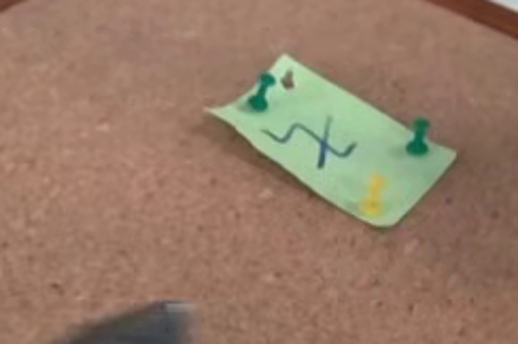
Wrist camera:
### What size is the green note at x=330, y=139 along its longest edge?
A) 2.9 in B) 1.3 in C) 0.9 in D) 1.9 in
A

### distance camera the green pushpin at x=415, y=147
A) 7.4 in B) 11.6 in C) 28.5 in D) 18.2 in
B

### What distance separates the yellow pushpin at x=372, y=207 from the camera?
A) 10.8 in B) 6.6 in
A

